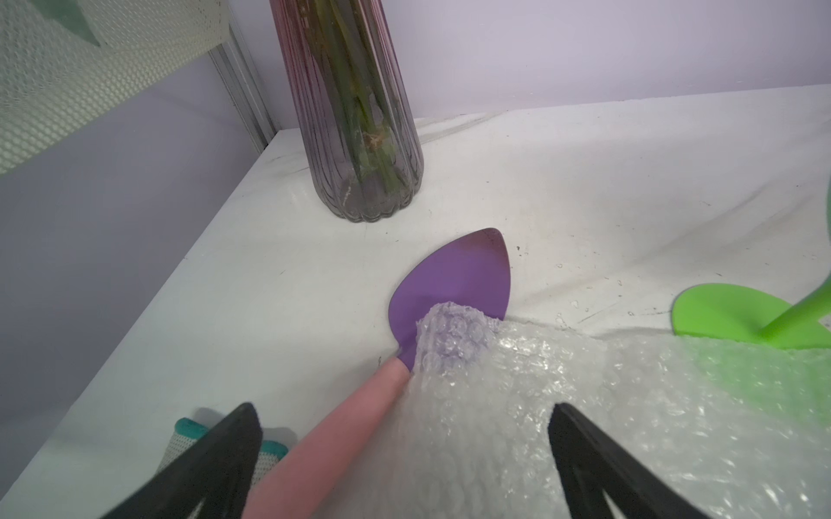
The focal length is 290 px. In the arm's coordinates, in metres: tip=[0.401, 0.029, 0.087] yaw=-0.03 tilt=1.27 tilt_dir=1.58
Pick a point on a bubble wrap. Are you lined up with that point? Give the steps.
Bubble wrap: at (734, 440)
Where the gripper would land if lowered vertically: (428, 471)
Gap right in the picture ≈ 0.142 m
Gap up in the picture ≈ 0.006 m
Picture right, in the arm's axes = (cos(yaw), sin(yaw)) = (cos(-0.03), sin(-0.03)) = (1.000, -0.030)
Picture up, in the arm's axes = (-sin(yaw), cos(yaw)) = (0.030, 1.000)
Move = gap right · picture right + gap up · picture up = 0.142 · (1.000, -0.030) + 0.006 · (0.030, 1.000) = (0.142, 0.002) m
Target = tip + move = (0.401, 0.029) + (0.142, 0.002) = (0.543, 0.031) m
Length of the move = √(0.142² + 0.002²) = 0.142 m
Lined up (within 0.02 m)? 0.142 ≥ 0.02, so no
